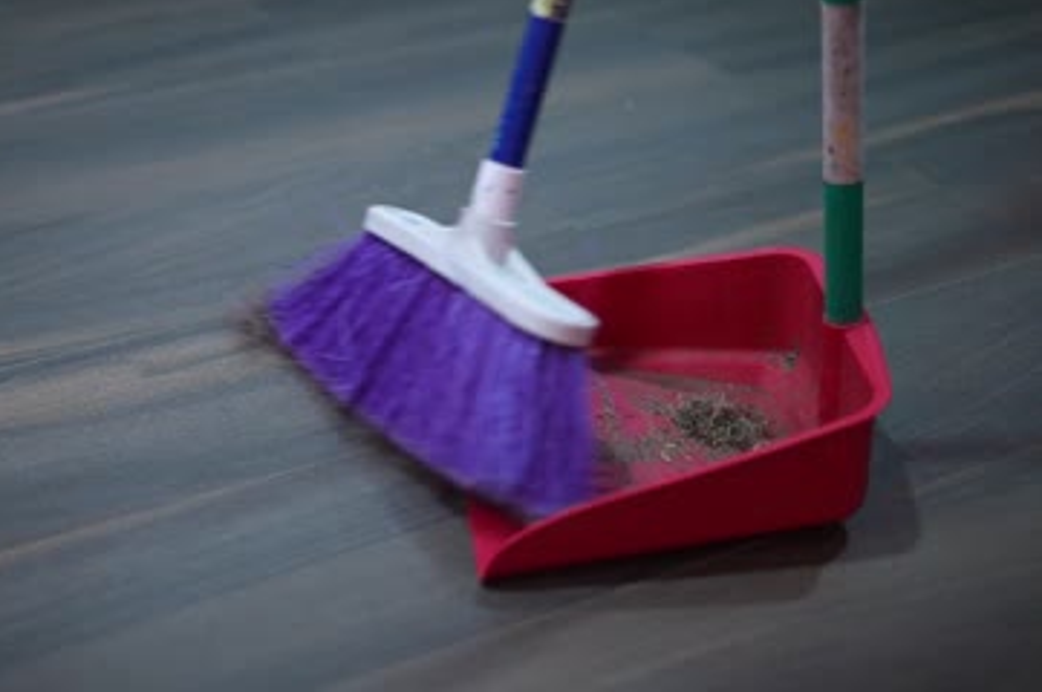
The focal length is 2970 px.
- closer to camera (the purple broom bristle at pixel (443, 376) vs point (212, 223)): the purple broom bristle at pixel (443, 376)
- nearest pick (point (18, 555), point (711, 185)): point (18, 555)
- estimated depth of the red dustpan at pixel (694, 364): 7.7 feet
- depth at point (85, 246): 8.6 feet
- point (85, 246) → the red dustpan at pixel (694, 364) length: 1.9 feet
